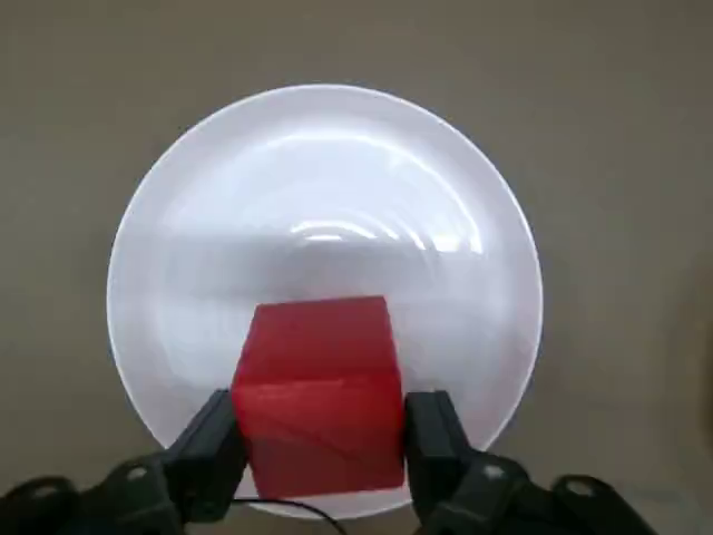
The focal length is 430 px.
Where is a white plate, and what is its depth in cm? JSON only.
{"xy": [308, 192], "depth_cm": 19.2}
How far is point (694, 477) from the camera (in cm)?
20.1
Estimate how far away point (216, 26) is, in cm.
19.3
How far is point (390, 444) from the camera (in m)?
0.124
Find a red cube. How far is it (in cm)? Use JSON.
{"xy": [315, 390], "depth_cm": 11.6}
